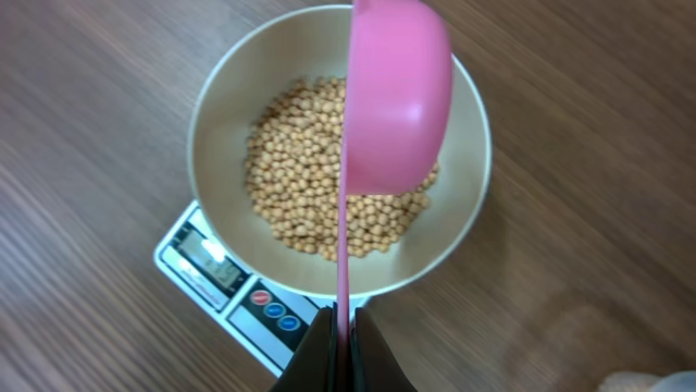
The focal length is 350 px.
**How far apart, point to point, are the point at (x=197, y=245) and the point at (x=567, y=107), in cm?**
around 32.9cm

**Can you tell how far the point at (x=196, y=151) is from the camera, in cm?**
around 19.9cm

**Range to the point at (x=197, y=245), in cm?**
around 27.4cm

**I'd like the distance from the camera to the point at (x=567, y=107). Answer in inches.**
around 11.9in

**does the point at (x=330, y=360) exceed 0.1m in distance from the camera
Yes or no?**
no

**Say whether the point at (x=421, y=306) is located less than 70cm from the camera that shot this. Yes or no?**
yes

